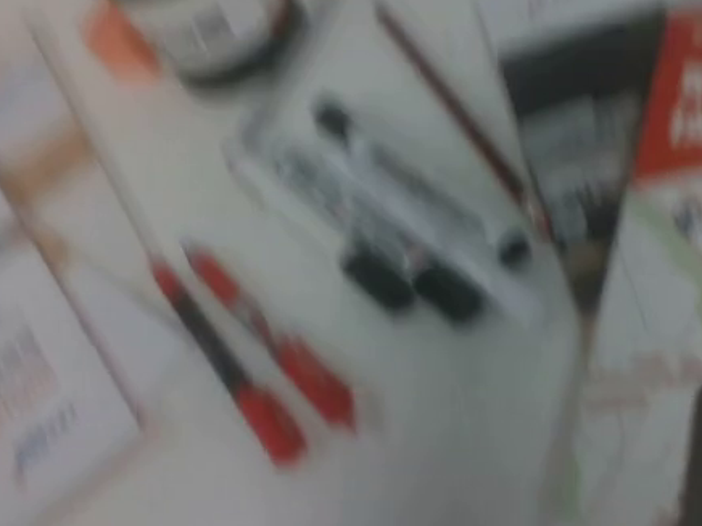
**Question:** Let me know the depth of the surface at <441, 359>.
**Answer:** 402 millimeters

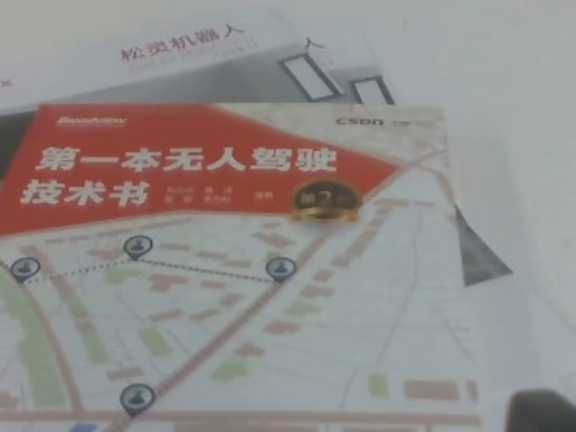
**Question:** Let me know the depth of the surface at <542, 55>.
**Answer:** 479 millimeters

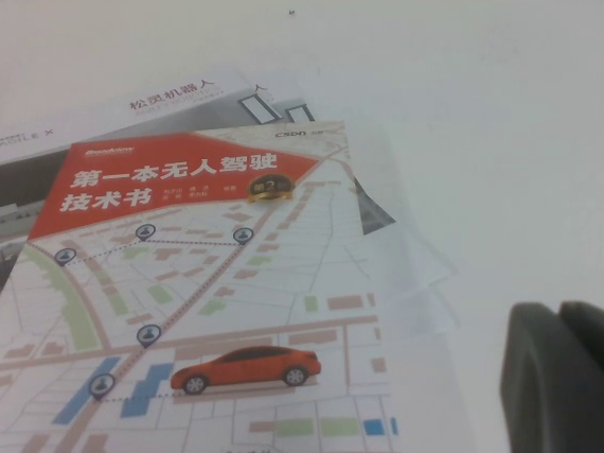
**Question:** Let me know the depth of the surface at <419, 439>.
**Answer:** 251 millimeters

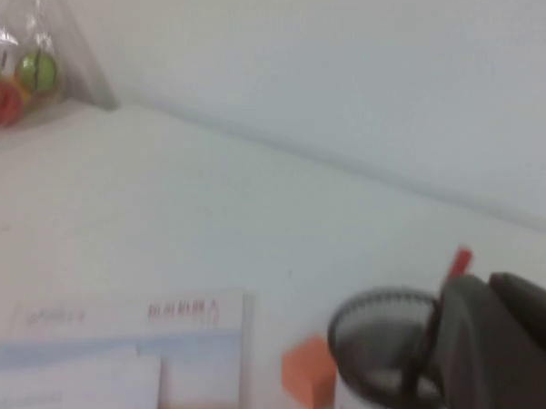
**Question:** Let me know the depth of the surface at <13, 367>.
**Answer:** 446 millimeters

